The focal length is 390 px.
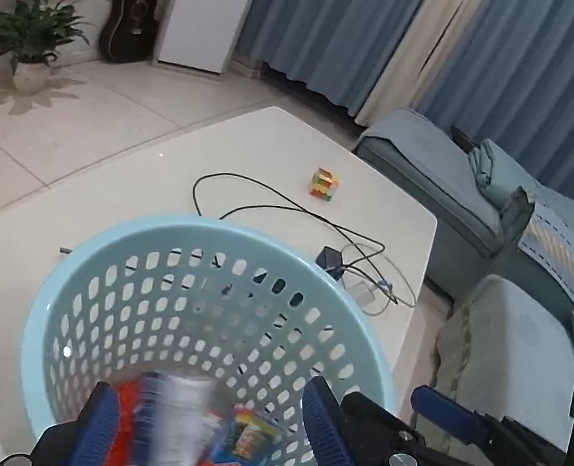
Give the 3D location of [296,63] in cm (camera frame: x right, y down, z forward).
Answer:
(10.5, -115.7, 251.5)

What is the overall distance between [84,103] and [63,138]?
0.356m

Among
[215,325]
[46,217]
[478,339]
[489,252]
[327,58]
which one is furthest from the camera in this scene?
[327,58]

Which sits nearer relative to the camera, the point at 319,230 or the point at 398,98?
the point at 319,230

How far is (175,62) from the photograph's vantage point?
2.320 metres

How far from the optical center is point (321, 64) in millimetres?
2456

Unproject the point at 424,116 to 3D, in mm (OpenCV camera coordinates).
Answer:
(909, -767, 2374)

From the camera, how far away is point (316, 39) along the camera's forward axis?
2.386 m

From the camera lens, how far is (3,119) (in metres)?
1.306

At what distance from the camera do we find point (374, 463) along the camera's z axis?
7.5 centimetres

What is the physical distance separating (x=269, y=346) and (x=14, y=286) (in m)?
0.372

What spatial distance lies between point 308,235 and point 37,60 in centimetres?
151.5

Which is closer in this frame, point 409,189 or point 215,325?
point 215,325

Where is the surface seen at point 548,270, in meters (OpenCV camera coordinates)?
(0.945, 0.088, 1.171)

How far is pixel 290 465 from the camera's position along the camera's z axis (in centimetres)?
31.5

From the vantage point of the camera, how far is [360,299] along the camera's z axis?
2.351 ft

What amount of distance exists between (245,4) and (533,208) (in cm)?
194.2

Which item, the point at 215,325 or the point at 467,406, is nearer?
the point at 215,325

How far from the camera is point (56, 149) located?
1.307m

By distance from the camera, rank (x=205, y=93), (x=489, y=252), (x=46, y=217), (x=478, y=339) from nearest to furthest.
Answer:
(x=46, y=217) → (x=478, y=339) → (x=489, y=252) → (x=205, y=93)

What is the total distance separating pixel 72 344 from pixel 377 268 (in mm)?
726

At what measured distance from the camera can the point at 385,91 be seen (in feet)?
7.837

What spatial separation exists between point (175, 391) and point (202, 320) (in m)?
0.096
